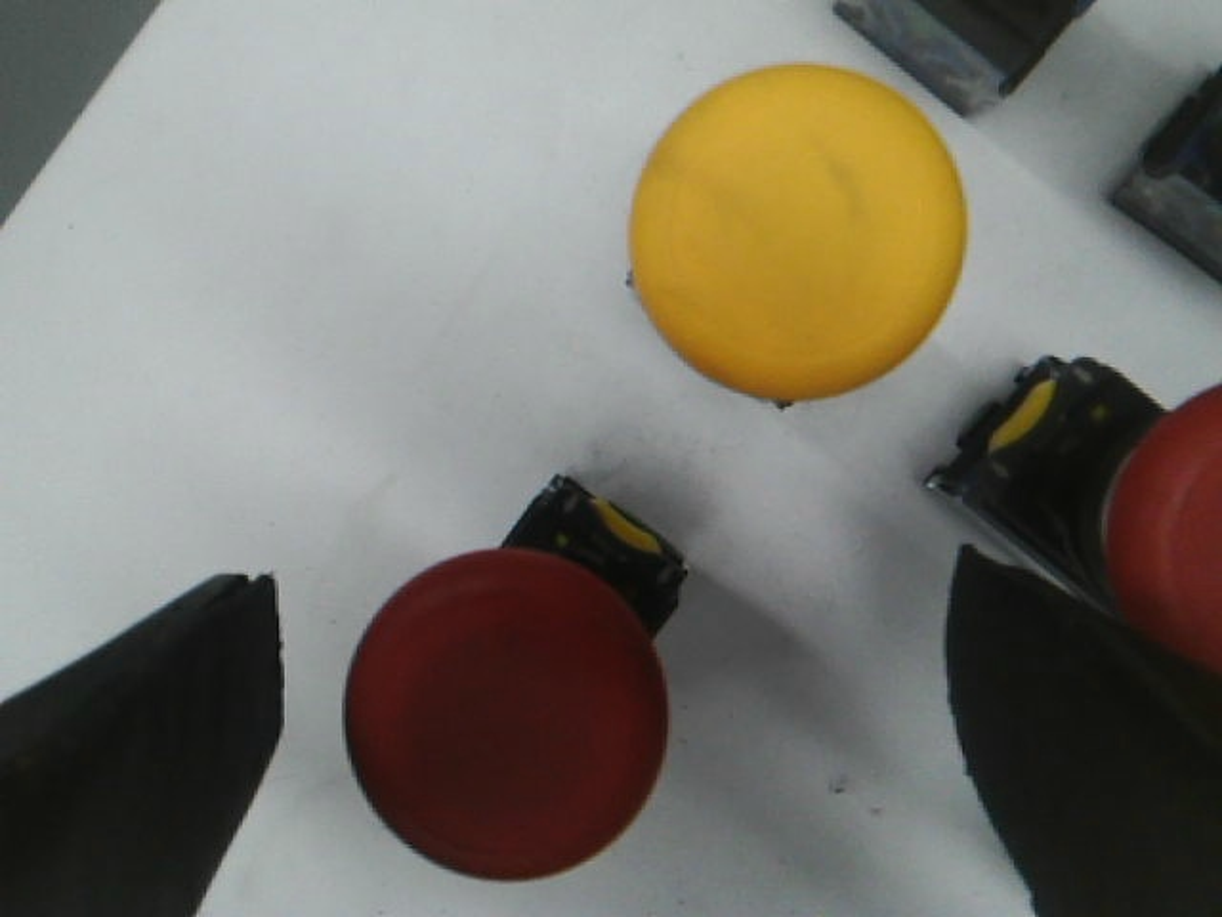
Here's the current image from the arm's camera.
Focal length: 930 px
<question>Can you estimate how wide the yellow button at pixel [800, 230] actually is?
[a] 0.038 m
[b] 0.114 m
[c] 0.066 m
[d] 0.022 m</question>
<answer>[a]</answer>
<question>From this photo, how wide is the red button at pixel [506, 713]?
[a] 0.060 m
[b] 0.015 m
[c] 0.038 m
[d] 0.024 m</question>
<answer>[c]</answer>
